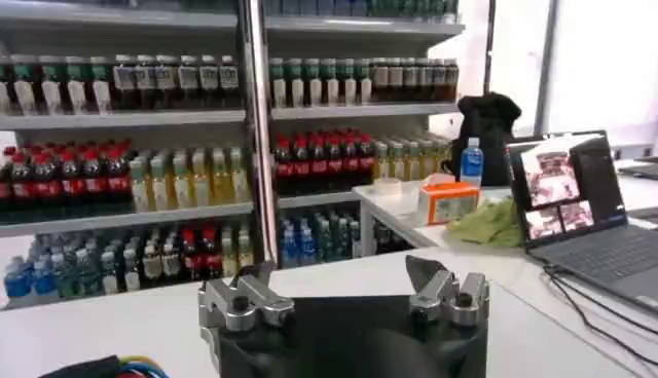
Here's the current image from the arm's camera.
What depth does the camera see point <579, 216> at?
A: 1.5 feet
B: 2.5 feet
B: 2.5 feet
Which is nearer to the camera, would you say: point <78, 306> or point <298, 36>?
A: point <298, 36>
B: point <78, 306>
B: point <78, 306>
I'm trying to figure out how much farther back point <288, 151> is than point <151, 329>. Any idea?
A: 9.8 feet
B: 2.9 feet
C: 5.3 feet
B: 2.9 feet
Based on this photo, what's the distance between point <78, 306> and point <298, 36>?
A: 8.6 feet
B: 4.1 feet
B: 4.1 feet
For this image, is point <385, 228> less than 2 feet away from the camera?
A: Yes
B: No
B: No
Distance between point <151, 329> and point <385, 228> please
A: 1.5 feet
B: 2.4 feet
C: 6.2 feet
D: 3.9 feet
D: 3.9 feet
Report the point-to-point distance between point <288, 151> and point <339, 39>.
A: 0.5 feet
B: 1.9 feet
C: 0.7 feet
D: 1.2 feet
B: 1.9 feet
